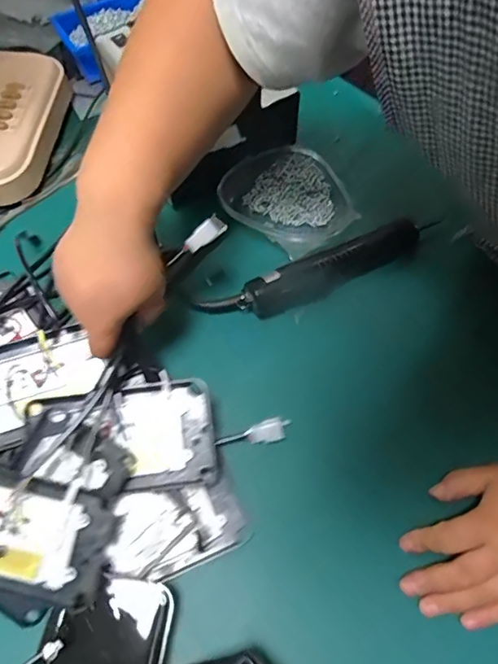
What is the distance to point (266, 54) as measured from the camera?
333 mm

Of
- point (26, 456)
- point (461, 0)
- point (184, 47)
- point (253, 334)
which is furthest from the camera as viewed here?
point (253, 334)

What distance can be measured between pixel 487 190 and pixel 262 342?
253 millimetres

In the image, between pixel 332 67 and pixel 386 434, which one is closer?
pixel 332 67

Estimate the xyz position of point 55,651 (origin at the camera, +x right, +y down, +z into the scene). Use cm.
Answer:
(-14.0, 23.2, 36.3)

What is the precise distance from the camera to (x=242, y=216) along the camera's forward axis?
0.560 metres

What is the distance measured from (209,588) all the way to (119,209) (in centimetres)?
30.8

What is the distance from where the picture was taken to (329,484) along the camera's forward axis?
1.464 feet

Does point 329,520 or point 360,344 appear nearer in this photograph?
point 329,520

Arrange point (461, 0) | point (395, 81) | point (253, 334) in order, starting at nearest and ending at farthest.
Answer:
point (461, 0) → point (395, 81) → point (253, 334)

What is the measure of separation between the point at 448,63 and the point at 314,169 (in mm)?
339

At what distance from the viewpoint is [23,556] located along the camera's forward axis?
384 millimetres

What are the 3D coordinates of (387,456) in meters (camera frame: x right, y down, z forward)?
(0.127, 0.114, 0.457)

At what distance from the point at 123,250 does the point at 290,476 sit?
9.56 inches

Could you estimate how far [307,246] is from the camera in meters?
0.533

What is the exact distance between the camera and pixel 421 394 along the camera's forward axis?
0.478m

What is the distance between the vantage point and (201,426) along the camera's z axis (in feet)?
1.422

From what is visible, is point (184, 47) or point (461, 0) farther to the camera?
point (184, 47)

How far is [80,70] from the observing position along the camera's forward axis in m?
0.689

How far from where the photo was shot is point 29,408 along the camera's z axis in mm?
434

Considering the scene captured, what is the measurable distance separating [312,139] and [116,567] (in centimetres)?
54.0

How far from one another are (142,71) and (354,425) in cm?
34.4

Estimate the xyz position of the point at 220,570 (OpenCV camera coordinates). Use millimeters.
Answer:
(-24, 197, 413)
